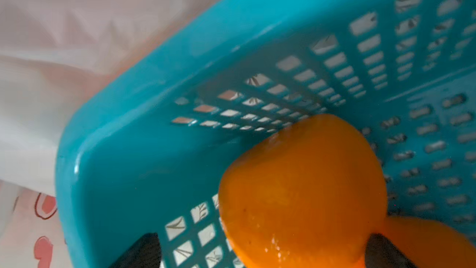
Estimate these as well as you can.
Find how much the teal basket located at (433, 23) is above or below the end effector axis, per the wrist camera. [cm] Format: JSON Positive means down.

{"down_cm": -7.6}

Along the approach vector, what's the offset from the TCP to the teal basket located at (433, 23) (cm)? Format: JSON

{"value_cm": 1.4}

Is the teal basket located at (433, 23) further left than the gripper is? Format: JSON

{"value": false}

